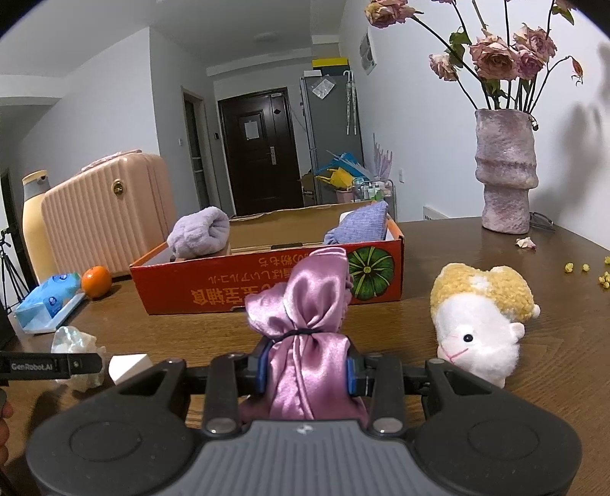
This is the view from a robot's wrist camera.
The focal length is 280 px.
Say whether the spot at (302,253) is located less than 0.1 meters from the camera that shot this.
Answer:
No
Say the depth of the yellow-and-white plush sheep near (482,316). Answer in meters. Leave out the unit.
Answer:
0.170
